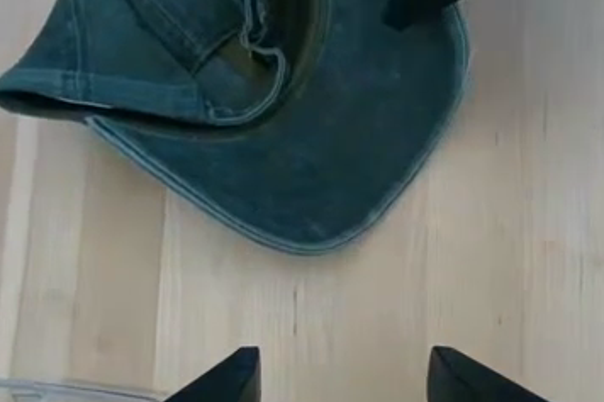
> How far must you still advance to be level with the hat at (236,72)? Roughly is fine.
~0.20 meters.
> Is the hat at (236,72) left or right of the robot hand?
Left.
